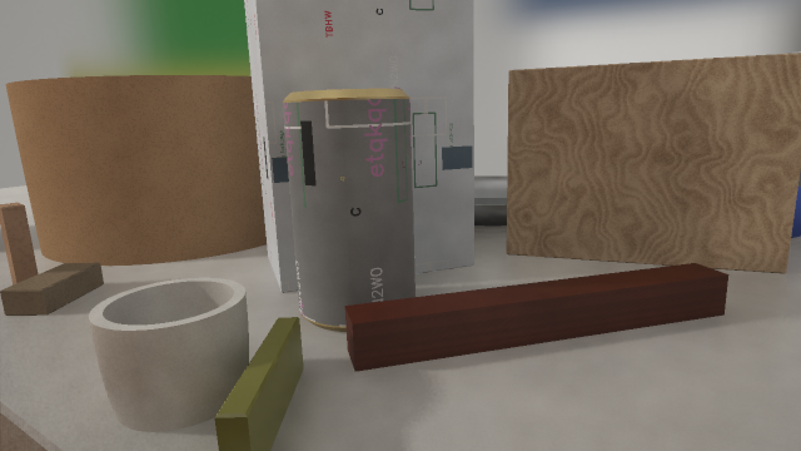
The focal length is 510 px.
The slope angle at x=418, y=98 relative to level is 90 degrees.
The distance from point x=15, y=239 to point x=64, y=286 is 50 millimeters.
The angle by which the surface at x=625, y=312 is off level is 90 degrees.
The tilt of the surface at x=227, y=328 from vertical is 1 degree.
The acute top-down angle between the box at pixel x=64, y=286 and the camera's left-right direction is 87 degrees.
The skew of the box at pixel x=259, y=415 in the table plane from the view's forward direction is 1 degree.
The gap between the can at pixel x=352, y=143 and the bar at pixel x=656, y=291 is 14 millimeters.
